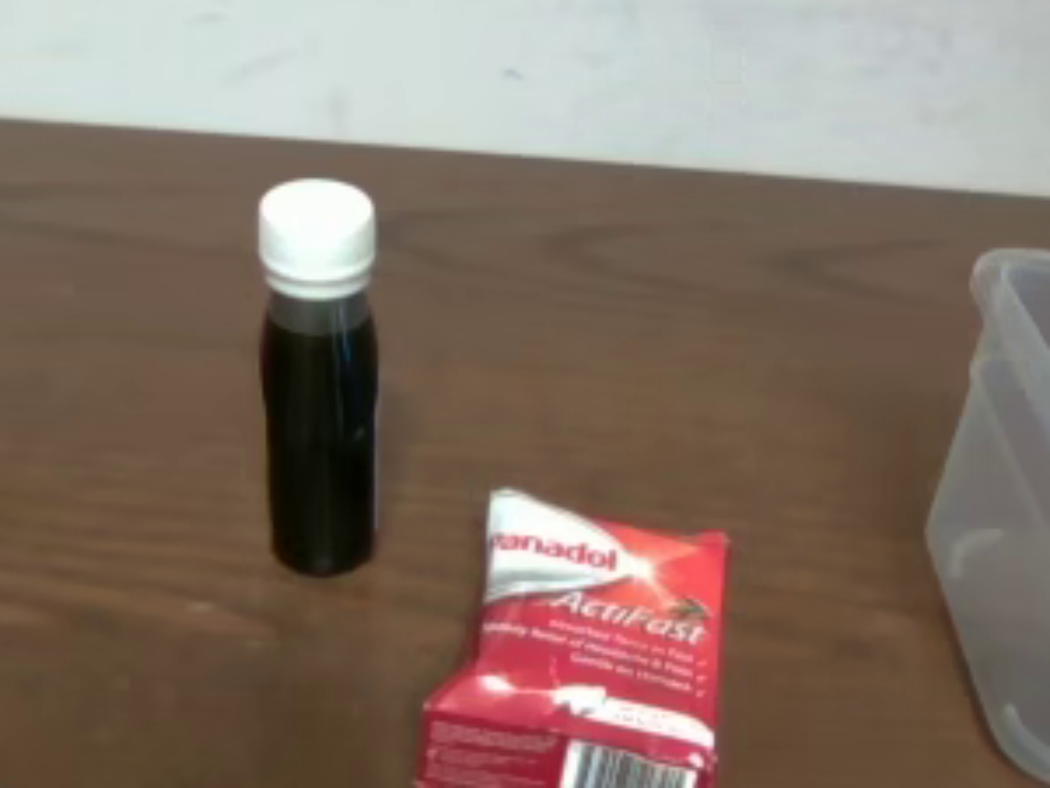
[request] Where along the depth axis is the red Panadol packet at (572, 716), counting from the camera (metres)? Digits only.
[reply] 0.267
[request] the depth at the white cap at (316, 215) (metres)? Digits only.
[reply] 0.284
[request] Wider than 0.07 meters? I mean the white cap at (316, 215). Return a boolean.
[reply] false
